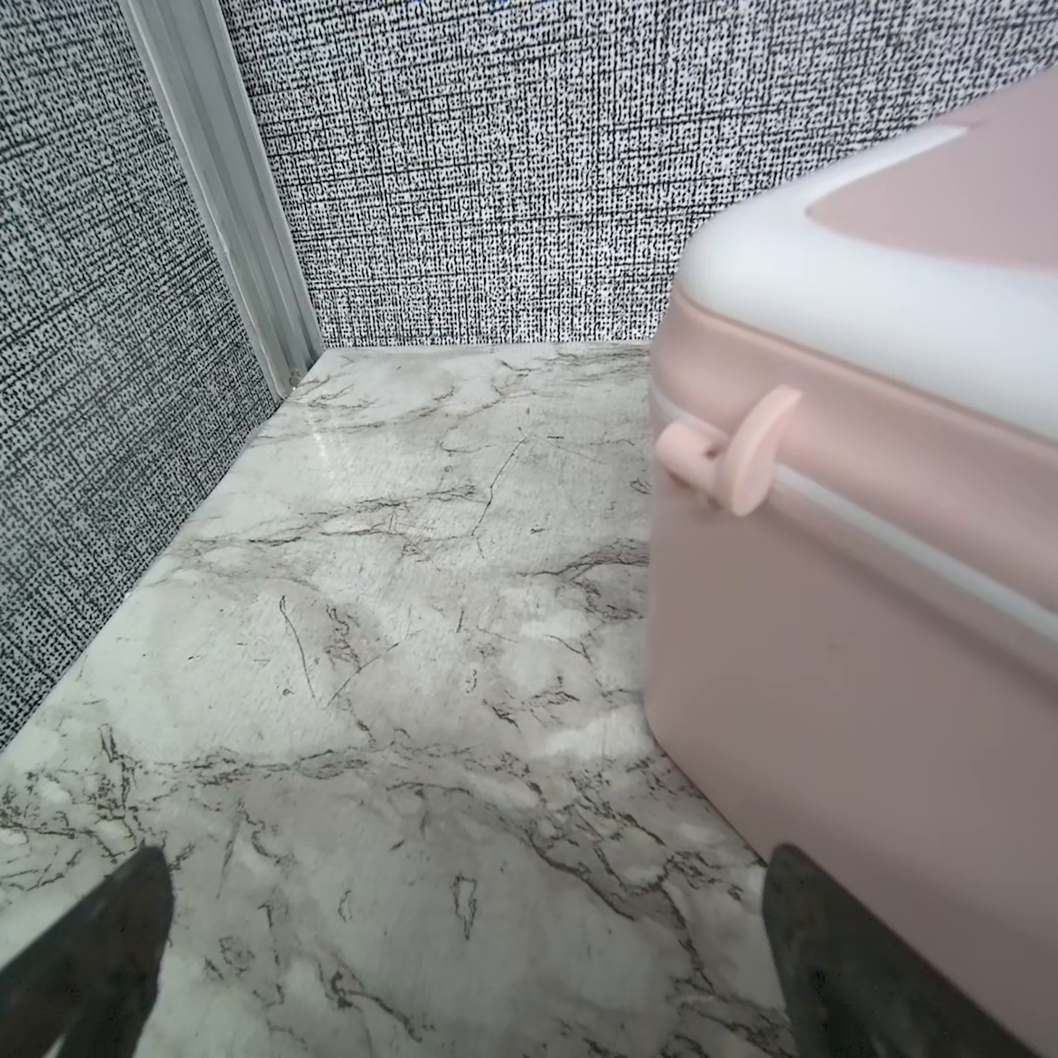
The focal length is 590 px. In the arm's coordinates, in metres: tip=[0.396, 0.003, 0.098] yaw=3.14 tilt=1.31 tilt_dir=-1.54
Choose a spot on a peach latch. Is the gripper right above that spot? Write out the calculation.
Peach latch: at (730, 472)
Going straight down, the gripper lands at: (502, 1020)
Error right in the picture ≈ 0.055 m
Error up in the picture ≈ 0.047 m
Picture right, in the arm's axes = (cos(yaw), sin(yaw)) = (cos(3.14), sin(3.14)) = (-1.000, 0.002)
Picture up, in the arm's axes = (-sin(yaw), cos(yaw)) = (-0.002, -1.000)
Move = error right · picture right + error up · picture up = 0.055 · (-1.000, 0.002) + 0.047 · (-0.002, -1.000) = (-0.055, -0.047) m
New position = tip + move = (0.396, 0.003) + (-0.055, -0.047) = (0.341, -0.044) m
Length of the move = √((-0.055)² + (-0.047)²) = 0.072 m
Lined up (within 0.02 m)? 0.072 ≥ 0.02, so no
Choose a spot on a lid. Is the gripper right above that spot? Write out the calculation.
Lid: at (1036, 258)
Going straight down, the gripper lands at: (502, 1020)
Error right in the picture ≈ 0.089 m
Error up in the picture ≈ 0.045 m
Picture right, in the arm's axes = (cos(yaw), sin(yaw)) = (cos(3.14), sin(3.14)) = (-1.000, 0.002)
Picture up, in the arm's axes = (-sin(yaw), cos(yaw)) = (-0.002, -1.000)
Move = error right · picture right + error up · picture up = 0.089 · (-1.000, 0.002) + 0.045 · (-0.002, -1.000) = (-0.089, -0.045) m
New position = tip + move = (0.396, 0.003) + (-0.089, -0.045) = (0.307, -0.042) m
Length of the move = √((-0.089)² + (-0.045)²) = 0.100 m
Lined up (within 0.02 m)? 0.100 ≥ 0.02, so no
